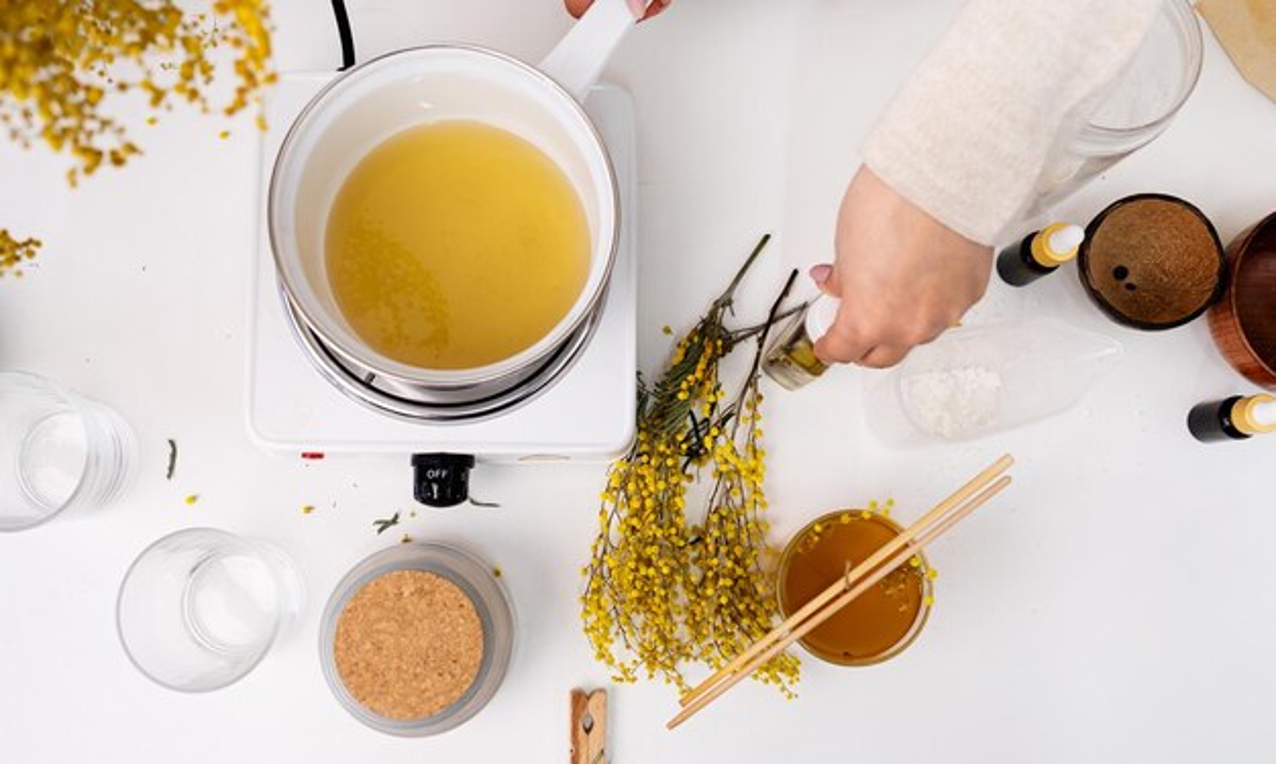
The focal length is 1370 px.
- How wide is the wooden bowl at x=1152, y=261, for grasping purposes?
- 0.077 m.
- depth from camera for the glass tumbler at x=204, y=608
- 0.764 m.
- With the gripper opened to 0.06 m, will the candle jar with amber wax at x=865, y=612 fit between the fingers? (yes/no)
- No.
- will need to grip the glass tumbler at x=204, y=608, how wide is it
- 0.086 m.
- The dried flower sprig at x=651, y=526: how wide?
- 0.088 m.
- How long is the dried flower sprig at x=651, y=526 in reality?
- 0.244 m.
- Does the cork lid jar at x=416, y=638 have a width larger than 0.04 m? (yes/no)
- Yes.
